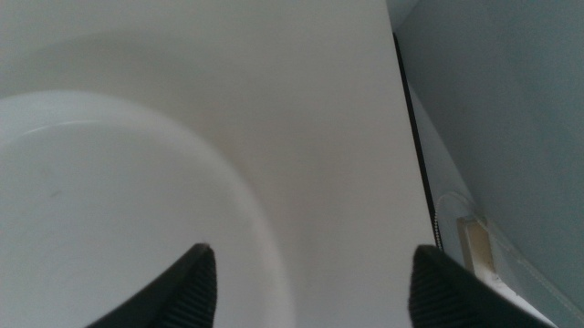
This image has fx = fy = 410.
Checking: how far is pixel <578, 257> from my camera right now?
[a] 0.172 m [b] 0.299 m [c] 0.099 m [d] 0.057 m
b
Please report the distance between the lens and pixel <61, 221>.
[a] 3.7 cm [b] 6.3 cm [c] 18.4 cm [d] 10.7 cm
c
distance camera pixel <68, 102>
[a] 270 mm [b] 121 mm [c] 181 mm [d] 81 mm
c
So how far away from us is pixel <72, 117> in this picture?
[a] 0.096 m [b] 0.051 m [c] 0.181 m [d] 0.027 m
c
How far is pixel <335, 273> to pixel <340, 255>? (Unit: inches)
0.3 in.
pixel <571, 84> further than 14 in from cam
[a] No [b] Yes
a
